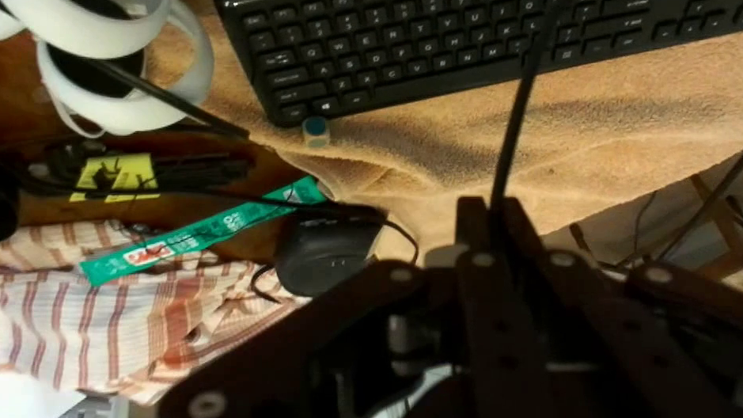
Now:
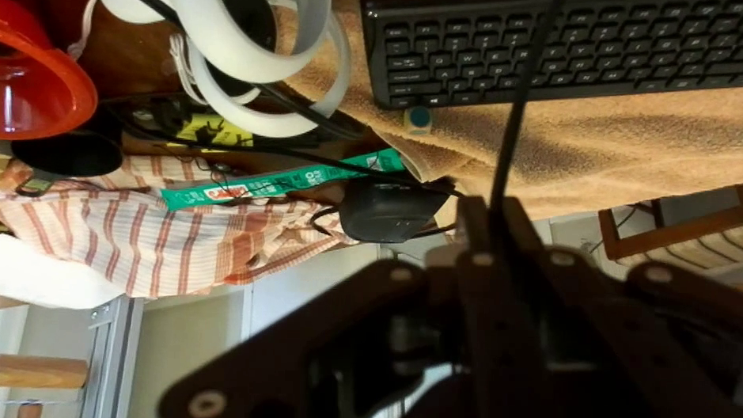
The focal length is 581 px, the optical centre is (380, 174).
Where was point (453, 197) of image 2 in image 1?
[386, 227]
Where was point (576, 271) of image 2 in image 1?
on the gripper
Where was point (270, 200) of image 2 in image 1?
[200, 263]
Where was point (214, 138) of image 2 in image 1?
[114, 183]
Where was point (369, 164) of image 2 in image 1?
[286, 196]
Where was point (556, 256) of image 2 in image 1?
on the gripper
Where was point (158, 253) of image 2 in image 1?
[83, 335]
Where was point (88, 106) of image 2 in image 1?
out of view
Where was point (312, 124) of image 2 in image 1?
[172, 112]
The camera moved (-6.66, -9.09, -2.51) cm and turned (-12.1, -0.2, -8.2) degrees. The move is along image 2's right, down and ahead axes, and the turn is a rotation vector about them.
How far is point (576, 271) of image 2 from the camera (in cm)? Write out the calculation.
In image 1: it moves with the camera, so can't triangulate
Depth by eye ≈ 12.3 cm
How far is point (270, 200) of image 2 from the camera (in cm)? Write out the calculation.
In image 1: (200, 263)
Lens distortion: small
With the camera's turn undone = (200, 263) rotated by (12.1, 0.2, 8.2) degrees = (201, 114)
Shift in y = 114 − 200 = -86 px
Pixels from centre = 114 − 174 = -60 px
Depth = (focal length × move down − pixels from centre × move ahead) / shift = (581 × (-9.09) − (-60) × (-2.51)) / (-86) = (-5281.29 − 150.6) / (-86) = -5431.89 / (-86) = 63.2 cm
